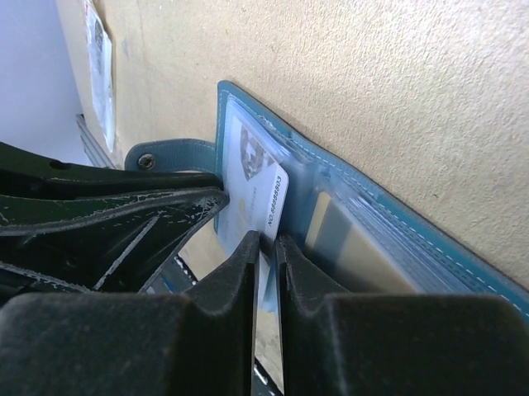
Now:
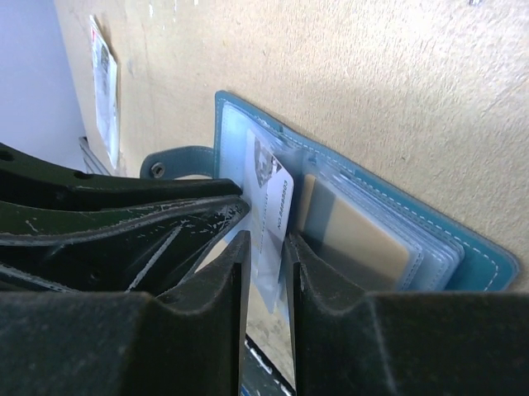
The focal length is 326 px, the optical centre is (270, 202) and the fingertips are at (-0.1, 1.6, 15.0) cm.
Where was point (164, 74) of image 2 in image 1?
[160, 59]
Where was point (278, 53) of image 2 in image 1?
[290, 50]
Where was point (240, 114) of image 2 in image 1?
[242, 110]
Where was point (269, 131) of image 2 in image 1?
[275, 135]
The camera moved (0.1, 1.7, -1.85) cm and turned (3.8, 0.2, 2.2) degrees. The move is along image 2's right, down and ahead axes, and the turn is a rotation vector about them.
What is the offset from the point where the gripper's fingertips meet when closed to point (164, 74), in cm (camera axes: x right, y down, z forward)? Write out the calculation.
Same point in image 1: (160, 59)
Lens distortion: small
Without the rotation = (160, 59) rotated by (-3.8, -0.2, -2.2) degrees = (157, 88)
Parallax in y = 88 − 74 = 14 px
Pixels from centre = 88 − 202 = -114 px
Depth = (focal length × move down − pixels from centre × move ahead) ÷ parallax = (326 × 1.7 − (-114) × (-1.85)) ÷ 14 = (554.2 − 210.9) ÷ 14 = 343.3 ÷ 14 = 24.5 cm
Right of the camera = (x − centre x) × depth ÷ focal length = (164 − 270) × 24.5 ÷ 326 = -8.0 cm
Down from the camera = (y − centre y) × depth ÷ focal length = (74 − 202) × 24.5 ÷ 326 = -9.6 cm
Offset = (right, down, depth) − fingertips = (-8.0, -9.6, 24.5) − (-0.1, 1.6, 15.0) = (-7.9, -11.2, 9.5) cm
Would closing now pinch that exact spot? no
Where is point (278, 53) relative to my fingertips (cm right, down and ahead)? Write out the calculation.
Same point in image 1: (290, 50)
Lens distortion: small
Without the rotation = (290, 50) rotated by (-3.8, -0.2, -2.2) degrees = (283, 75)
Parallax in y = 75 − 53 = 22 px
Pixels from centre = 75 − 202 = -127 px
Depth = (focal length × move down − pixels from centre × move ahead) ÷ parallax = (326 × 1.7 − (-127) × (-1.85)) ÷ 22 = (554.2 − 234.95) ÷ 22 = 319.25 ÷ 22 = 14.5 cm
Right of the camera = (x − centre x) × depth ÷ focal length = (278 − 270) × 14.5 ÷ 326 = 0.4 cm
Down from the camera = (y − centre y) × depth ÷ focal length = (53 − 202) × 14.5 ÷ 326 = -6.6 cm
Offset = (right, down, depth) − fingertips = (0.4, -6.6, 14.5) − (-0.1, 1.6, 15.0) = (0.5, -8.2, -0.5) cm
Would closing now pinch that exact spot? no
